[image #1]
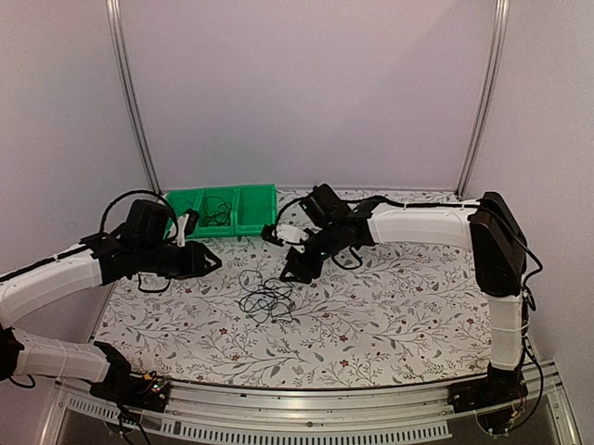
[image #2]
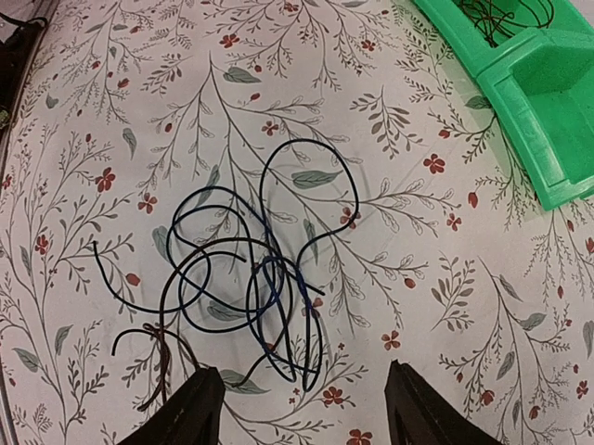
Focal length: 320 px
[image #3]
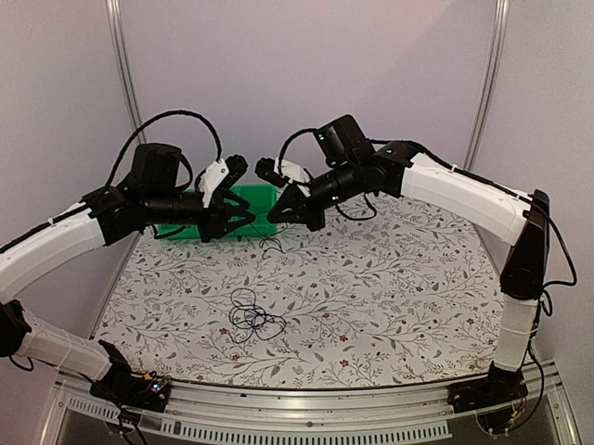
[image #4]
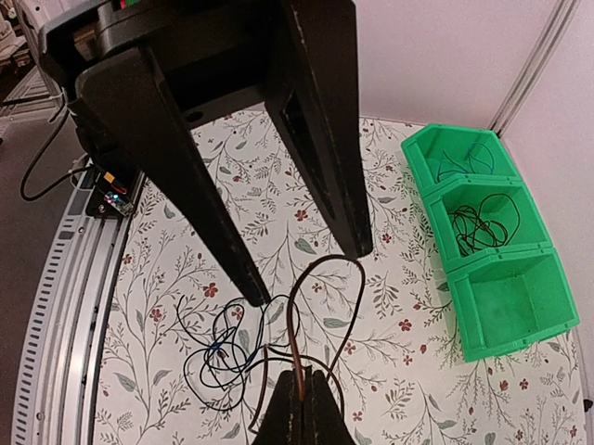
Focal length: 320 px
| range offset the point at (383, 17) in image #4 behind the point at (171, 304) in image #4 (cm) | 10 |
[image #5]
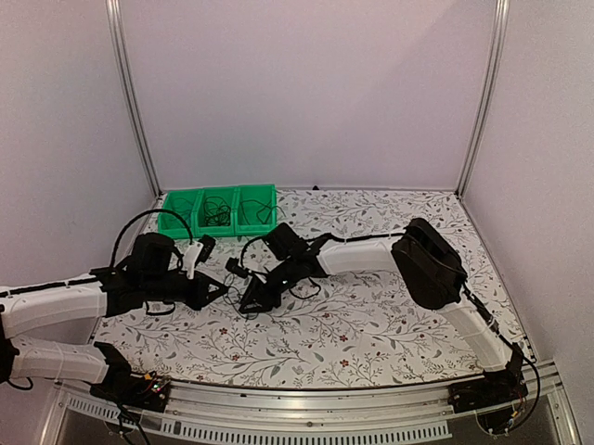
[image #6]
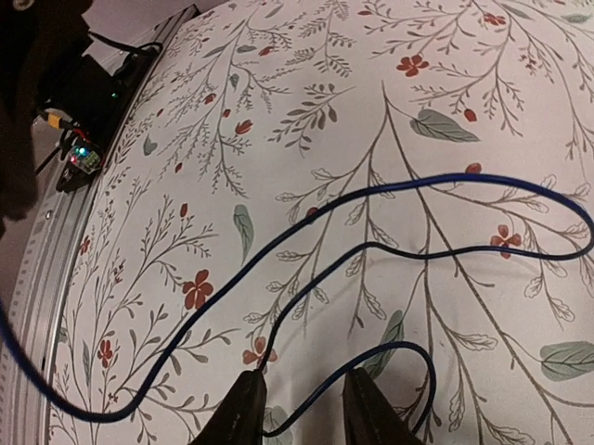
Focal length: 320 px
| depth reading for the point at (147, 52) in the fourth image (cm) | 6 |
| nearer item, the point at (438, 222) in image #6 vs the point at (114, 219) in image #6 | point at (438, 222) in image #6 |
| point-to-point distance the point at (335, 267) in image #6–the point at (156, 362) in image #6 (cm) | 9 |
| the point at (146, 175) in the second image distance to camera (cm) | 21 |
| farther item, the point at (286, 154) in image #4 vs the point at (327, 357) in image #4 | point at (286, 154) in image #4 |
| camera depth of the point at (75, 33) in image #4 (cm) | 6 |
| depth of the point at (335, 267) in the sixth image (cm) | 12 |
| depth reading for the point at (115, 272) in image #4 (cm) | 38 |
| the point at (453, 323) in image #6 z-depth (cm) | 9 |
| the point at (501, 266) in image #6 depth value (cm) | 10 |
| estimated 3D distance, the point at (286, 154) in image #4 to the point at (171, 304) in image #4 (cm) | 29 |
